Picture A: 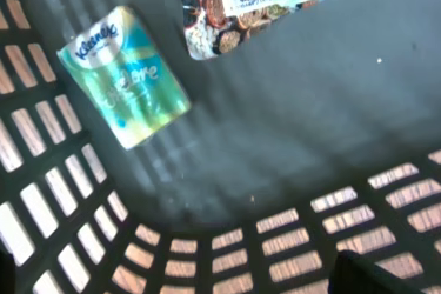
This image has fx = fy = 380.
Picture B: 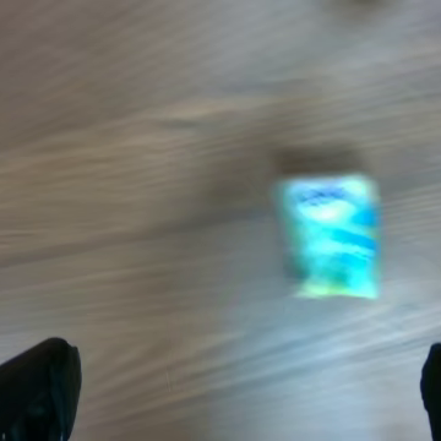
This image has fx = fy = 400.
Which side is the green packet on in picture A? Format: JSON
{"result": "left"}
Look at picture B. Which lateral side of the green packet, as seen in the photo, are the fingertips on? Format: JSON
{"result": "left"}
